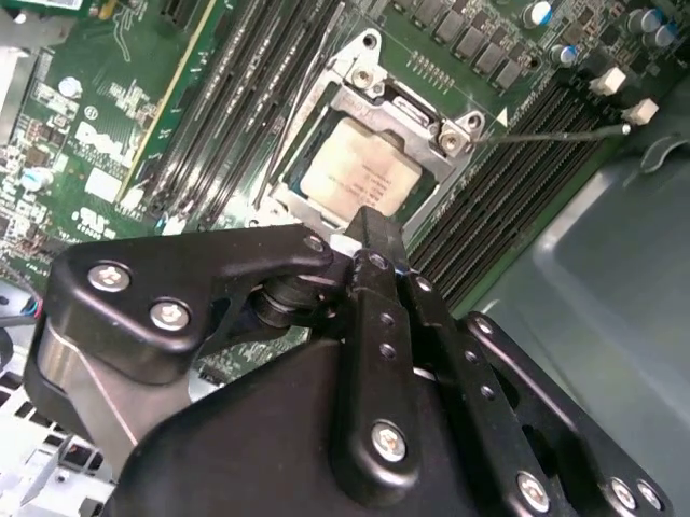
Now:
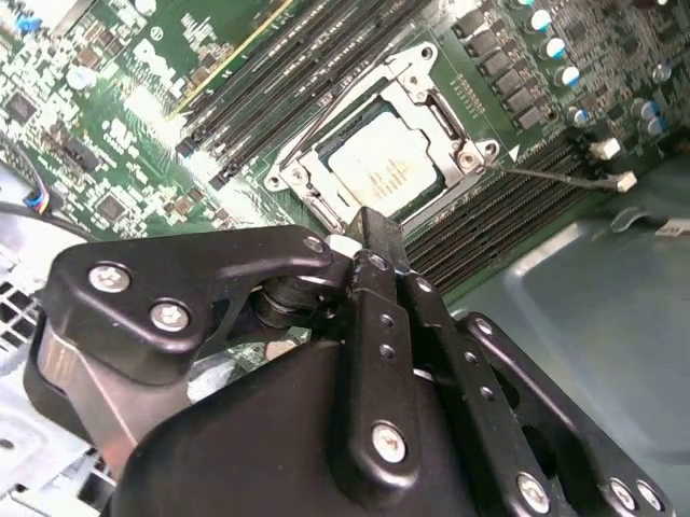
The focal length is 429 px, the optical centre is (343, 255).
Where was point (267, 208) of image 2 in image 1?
hidden
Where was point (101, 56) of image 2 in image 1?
[48, 152]
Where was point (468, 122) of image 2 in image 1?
[439, 100]
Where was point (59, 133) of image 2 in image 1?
[37, 236]
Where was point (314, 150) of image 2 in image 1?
[282, 182]
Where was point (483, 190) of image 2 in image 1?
[480, 167]
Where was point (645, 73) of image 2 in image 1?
out of view
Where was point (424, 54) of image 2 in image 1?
[367, 43]
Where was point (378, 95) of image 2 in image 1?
[330, 106]
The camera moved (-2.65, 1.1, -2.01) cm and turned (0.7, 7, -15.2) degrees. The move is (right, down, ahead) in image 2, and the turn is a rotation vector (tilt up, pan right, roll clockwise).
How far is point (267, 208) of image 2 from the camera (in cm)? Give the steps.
In image 1: hidden, so can't triangulate
Depth ≈ 22.6 cm
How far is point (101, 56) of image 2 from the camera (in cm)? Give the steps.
In image 1: (48, 152)
Lens distortion: small
Without the rotation = (48, 152) rotated by (-0.7, -7, 15.2) degrees = (7, 60)
Disparity in x = 7 - 101 = -94 px
Pixels from centre = 7 - 343 = -336 px
Depth = (focal length × move right - pixels from centre × move ahead) / disparity = (429 × (-2.65) - (-336) × (-2.01)) / (-94) = (-1136.85 - 675.36) / (-94) = -1812.21 / (-94) = 19.3 cm
